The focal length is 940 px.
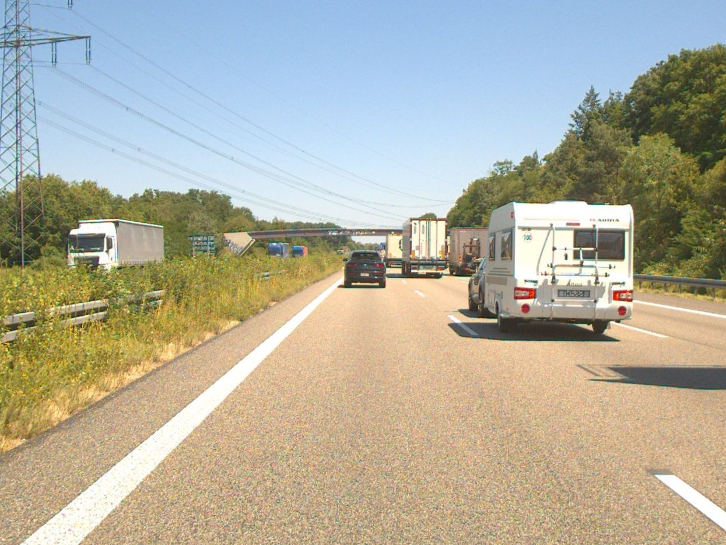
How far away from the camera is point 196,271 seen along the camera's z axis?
23.2m

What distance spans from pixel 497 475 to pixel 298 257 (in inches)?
2052

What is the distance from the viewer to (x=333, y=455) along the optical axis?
7.24m

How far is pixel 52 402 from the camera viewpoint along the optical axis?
9.54 m

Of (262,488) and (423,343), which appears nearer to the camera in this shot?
(262,488)

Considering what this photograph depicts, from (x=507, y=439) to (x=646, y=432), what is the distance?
4.28ft

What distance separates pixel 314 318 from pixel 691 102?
193 feet

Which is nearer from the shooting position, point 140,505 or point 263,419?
point 140,505

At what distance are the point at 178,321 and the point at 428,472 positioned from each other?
10081 millimetres

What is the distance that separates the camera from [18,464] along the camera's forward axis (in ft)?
22.6

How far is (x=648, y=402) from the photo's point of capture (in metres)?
9.99

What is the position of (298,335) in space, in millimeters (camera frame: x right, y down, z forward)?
(-1239, 1146, 18102)

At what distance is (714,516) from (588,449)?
1.99 metres

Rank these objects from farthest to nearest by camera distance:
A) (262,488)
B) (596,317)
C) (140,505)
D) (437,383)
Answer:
(596,317) → (437,383) → (262,488) → (140,505)

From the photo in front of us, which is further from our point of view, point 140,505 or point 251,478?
point 251,478

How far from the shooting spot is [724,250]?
46.2 meters

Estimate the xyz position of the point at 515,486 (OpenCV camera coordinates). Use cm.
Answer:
(104, 138, 639)

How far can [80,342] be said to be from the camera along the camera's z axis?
41.8 feet

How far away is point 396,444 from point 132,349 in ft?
19.1

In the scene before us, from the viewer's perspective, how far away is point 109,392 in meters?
10.6

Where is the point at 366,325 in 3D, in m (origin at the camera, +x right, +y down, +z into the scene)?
(0.07, 1.10, 20.56)

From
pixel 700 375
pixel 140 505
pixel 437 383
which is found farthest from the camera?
pixel 700 375

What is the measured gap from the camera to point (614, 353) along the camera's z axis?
1509 centimetres
